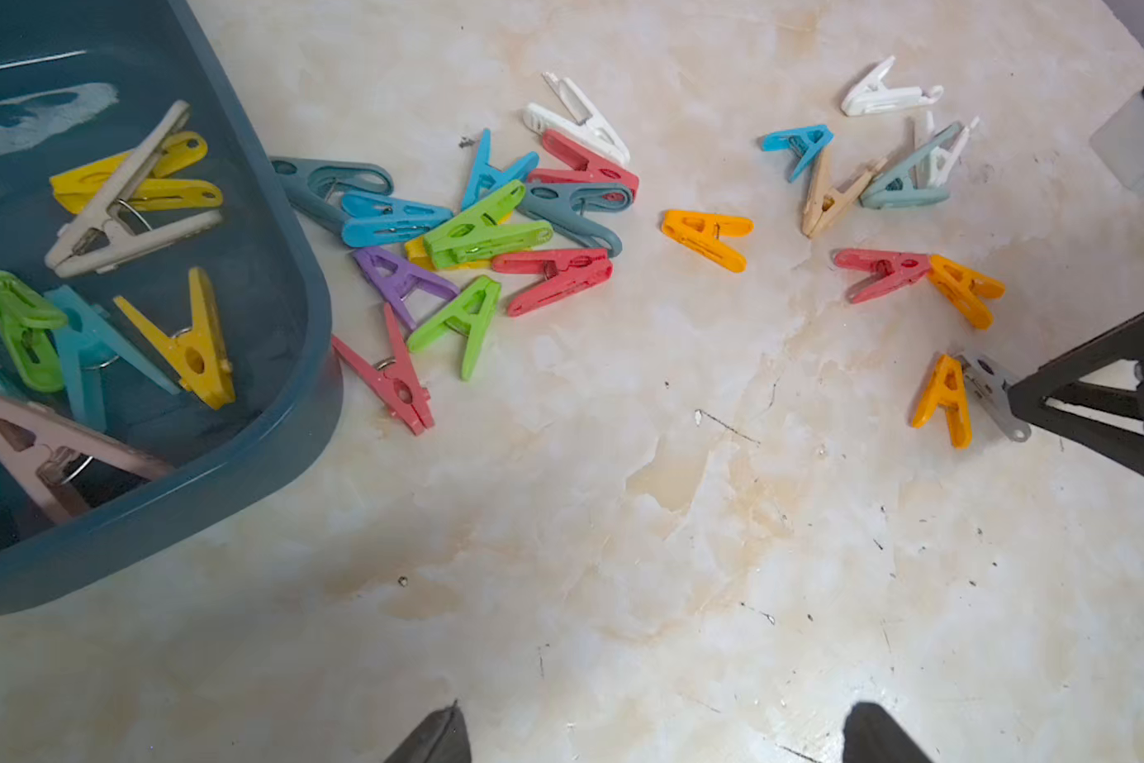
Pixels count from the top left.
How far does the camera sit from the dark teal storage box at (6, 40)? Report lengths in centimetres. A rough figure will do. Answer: 24 cm
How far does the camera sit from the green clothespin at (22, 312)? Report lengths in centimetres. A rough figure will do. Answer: 20 cm
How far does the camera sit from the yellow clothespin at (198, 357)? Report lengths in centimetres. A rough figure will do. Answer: 22 cm
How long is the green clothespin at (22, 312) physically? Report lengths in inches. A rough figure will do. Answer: 2 in
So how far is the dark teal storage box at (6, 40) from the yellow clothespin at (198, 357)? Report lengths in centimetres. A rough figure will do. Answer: 16 cm
